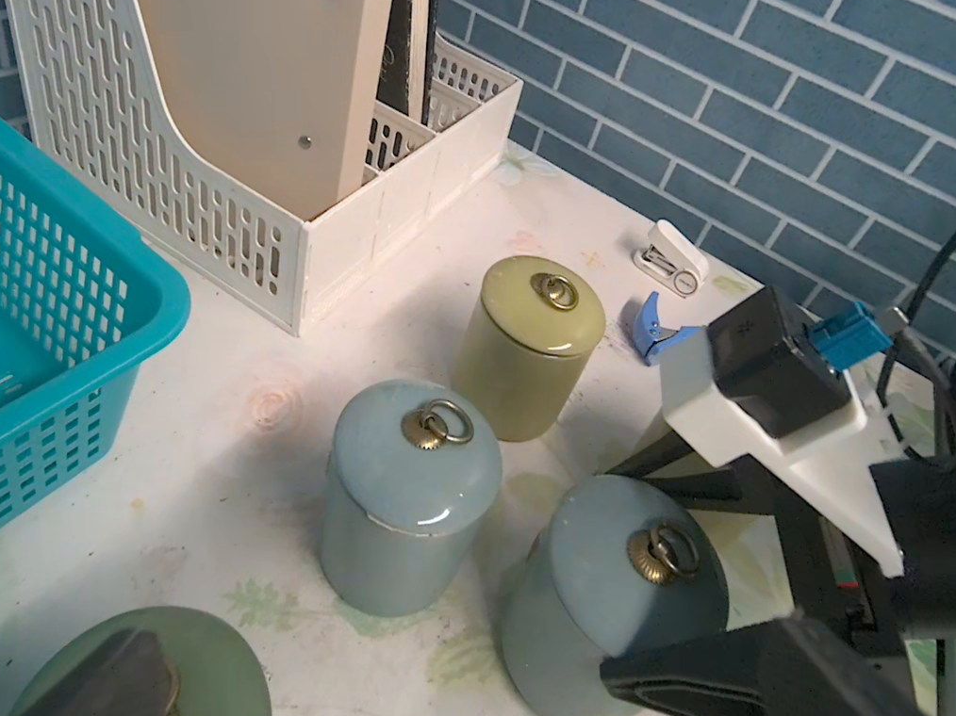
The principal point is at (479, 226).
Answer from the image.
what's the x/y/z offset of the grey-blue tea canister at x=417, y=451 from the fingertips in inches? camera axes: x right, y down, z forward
(-0.8, 0.9, 7.3)

